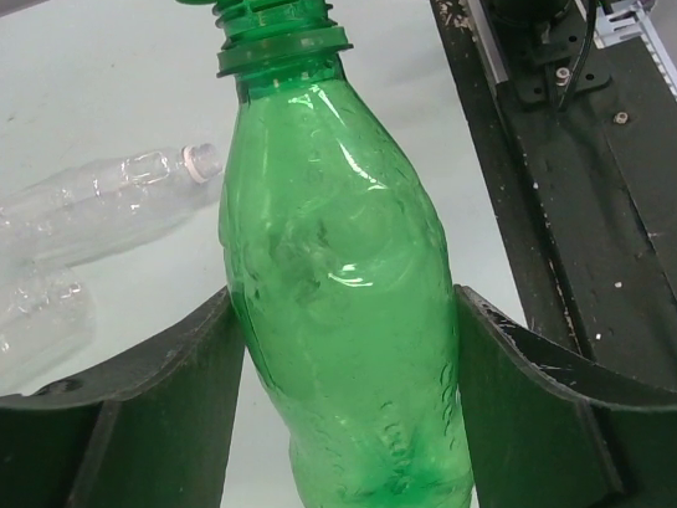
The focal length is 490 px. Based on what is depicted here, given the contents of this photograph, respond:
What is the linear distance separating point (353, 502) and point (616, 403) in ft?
0.32

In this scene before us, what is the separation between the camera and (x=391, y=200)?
11.2 cm

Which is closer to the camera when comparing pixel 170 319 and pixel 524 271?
pixel 524 271

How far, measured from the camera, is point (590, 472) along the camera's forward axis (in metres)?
0.06

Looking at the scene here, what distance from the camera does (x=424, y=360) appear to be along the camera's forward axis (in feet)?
0.41

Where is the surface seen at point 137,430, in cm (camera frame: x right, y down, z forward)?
(-3.0, 2.6, 7.4)

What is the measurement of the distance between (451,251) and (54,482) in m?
0.32

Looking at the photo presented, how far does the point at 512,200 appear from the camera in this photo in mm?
365

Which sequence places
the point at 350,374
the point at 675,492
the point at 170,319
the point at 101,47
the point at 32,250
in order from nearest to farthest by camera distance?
the point at 675,492 → the point at 350,374 → the point at 170,319 → the point at 32,250 → the point at 101,47

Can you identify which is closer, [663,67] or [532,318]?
[532,318]

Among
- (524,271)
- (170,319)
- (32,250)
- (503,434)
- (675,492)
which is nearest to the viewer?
(675,492)

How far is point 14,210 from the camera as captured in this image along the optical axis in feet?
1.57

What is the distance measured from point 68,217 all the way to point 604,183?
0.46 metres

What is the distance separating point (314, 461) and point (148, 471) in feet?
0.22

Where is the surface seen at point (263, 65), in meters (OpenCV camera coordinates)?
(-0.016, -0.041, 0.105)

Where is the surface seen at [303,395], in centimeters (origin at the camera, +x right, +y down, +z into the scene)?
(-0.9, 3.6, 12.6)

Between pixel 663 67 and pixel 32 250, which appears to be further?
pixel 32 250

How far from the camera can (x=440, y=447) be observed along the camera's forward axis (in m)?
0.14

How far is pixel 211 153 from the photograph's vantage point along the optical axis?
407 mm

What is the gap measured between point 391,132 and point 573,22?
6.75 inches

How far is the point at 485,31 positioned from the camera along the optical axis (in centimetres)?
41.5

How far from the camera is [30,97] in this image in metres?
0.54

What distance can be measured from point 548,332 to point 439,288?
23.6cm
